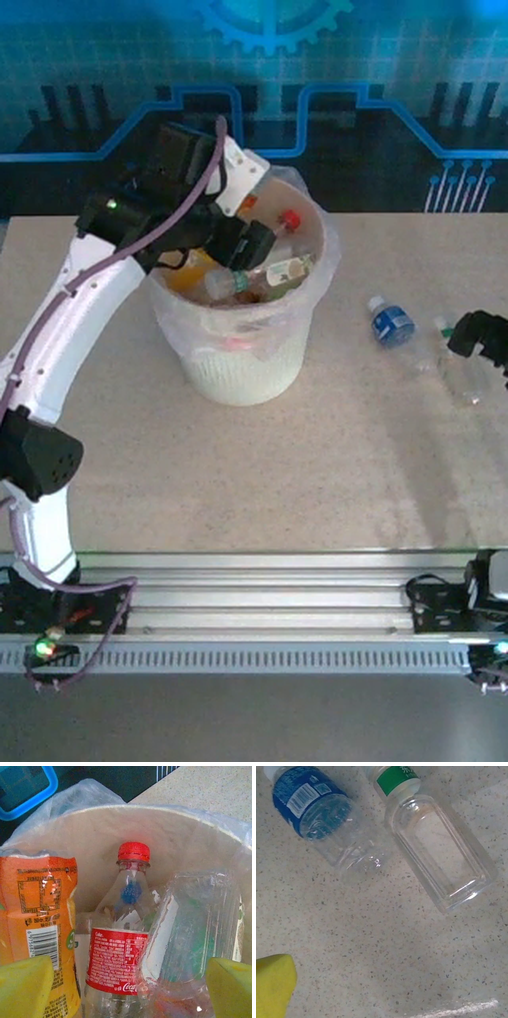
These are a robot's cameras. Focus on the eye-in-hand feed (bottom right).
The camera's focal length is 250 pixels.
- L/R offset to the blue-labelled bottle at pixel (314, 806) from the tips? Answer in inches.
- Probably 3.6 inches to the left.
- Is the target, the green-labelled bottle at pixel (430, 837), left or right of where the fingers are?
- Confirmed: right.
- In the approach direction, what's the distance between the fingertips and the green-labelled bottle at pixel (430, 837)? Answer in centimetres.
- 12.5 centimetres or so.
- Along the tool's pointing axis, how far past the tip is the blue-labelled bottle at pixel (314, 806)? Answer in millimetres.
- Roughly 159 millimetres ahead of the tips.
